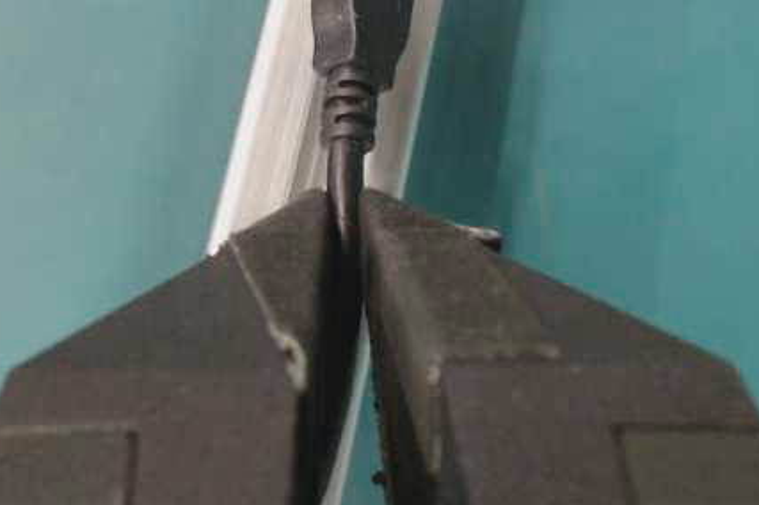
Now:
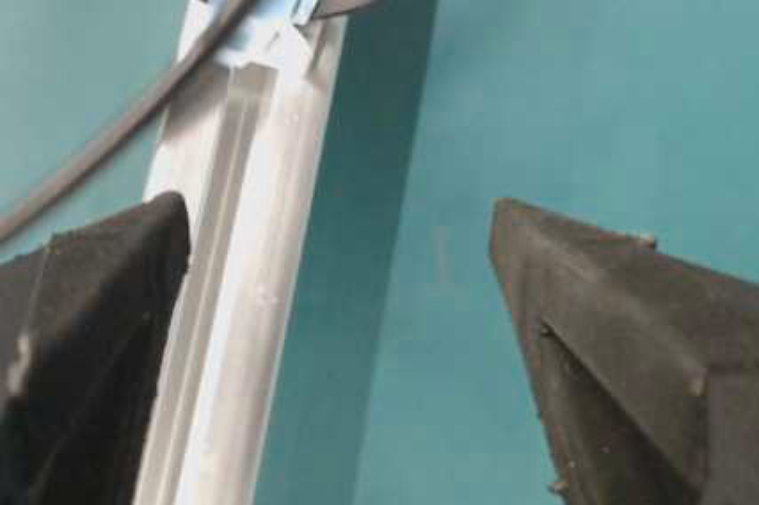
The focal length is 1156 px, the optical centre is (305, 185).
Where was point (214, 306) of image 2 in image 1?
hidden
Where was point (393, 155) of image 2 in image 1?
[491, 96]
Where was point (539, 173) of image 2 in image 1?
[645, 121]
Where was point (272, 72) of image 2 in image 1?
out of view
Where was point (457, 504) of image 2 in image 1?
hidden
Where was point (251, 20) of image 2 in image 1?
out of view
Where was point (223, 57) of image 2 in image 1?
out of view
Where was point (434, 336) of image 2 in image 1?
hidden
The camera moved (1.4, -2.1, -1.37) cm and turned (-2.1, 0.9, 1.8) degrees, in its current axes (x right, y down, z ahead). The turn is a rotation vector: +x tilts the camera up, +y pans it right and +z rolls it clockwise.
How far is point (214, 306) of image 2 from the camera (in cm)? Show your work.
In image 1: hidden, so can't triangulate
Depth ≈ 20.2 cm
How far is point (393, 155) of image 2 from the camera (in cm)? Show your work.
In image 1: (491, 96)
Lens distortion: small
Corrected for the turn = (491, 96) rotated by (2.1, -0.9, -1.8) degrees = (469, 48)
Shift in y = 48 − 155 = -107 px
Pixels from centre = 48 − 185 = -137 px
Depth = (focal length × move down − pixels from centre × move ahead) ÷ shift = (1156 × (-2.1) − (-137) × (-1.37)) ÷ (-107) = (-2427.6 − 187.69) ÷ (-107) = -2615.29 ÷ (-107) = 24.4 cm
